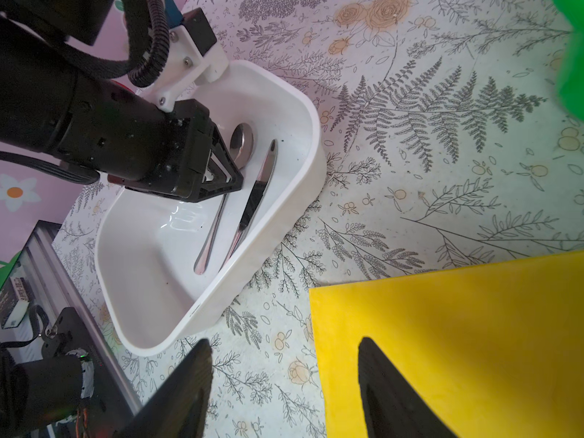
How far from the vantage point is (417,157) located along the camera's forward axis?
0.683ft

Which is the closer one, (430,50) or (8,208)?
(430,50)

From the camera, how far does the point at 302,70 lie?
0.280 metres

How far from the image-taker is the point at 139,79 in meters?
0.156

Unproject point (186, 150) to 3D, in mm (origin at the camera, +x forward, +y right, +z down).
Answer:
(164, -72, -44)

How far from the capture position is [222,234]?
0.267m

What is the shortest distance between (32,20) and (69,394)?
0.333 metres

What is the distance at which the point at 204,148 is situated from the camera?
17.5 cm

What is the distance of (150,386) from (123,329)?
0.308 feet

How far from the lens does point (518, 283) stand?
16.3cm

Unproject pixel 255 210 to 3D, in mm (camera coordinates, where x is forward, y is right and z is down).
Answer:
(253, -38, -9)

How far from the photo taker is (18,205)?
41.1 centimetres

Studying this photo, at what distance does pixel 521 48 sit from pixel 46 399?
1.730 feet

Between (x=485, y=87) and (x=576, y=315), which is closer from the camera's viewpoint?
(x=576, y=315)

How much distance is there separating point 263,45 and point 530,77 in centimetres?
27.6

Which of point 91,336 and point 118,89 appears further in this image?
point 91,336

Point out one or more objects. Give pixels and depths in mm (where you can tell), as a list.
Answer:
- bright yellow square paper napkin [469, 322]: 168 mm
- white rounded plastic tray [304, 125]
- floral-printed table [431, 171]: 201 mm

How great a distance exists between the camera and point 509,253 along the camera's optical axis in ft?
0.559
